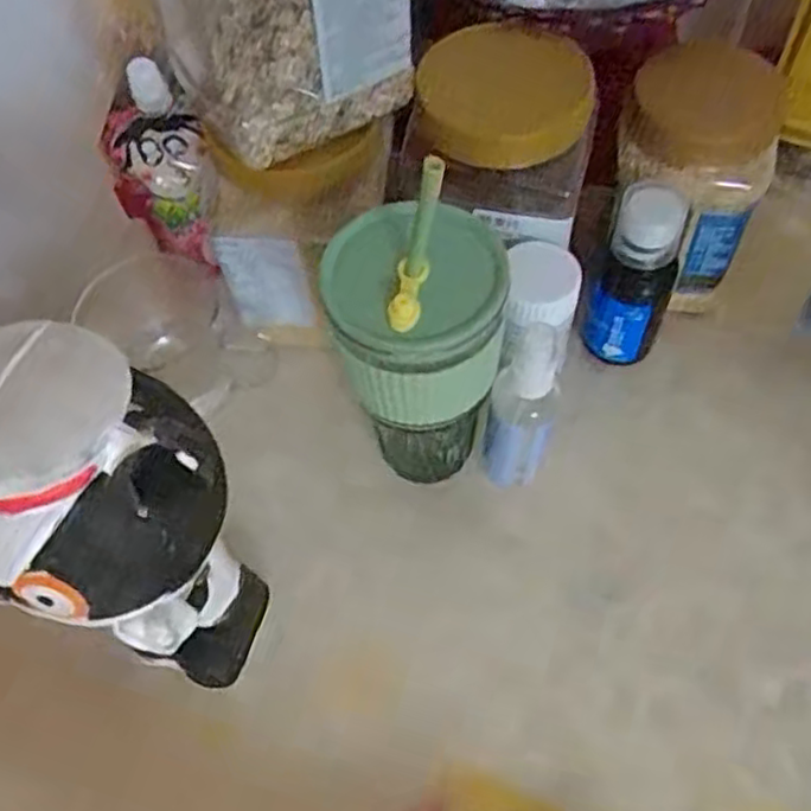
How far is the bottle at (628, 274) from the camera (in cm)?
49.3
